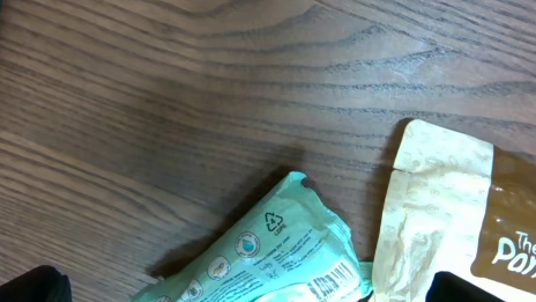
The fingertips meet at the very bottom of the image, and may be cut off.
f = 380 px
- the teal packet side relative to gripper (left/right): right
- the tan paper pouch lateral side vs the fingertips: right
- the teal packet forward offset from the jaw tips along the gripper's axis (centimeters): 7.5
